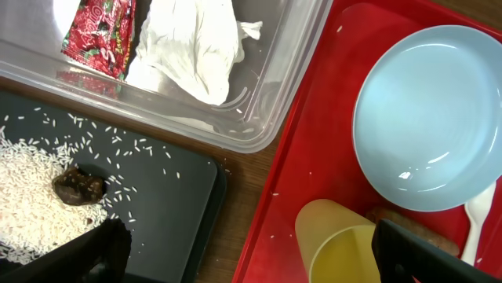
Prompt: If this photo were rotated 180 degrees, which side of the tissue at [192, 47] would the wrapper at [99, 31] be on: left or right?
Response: Right.

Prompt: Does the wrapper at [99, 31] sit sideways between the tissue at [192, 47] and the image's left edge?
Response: Yes.

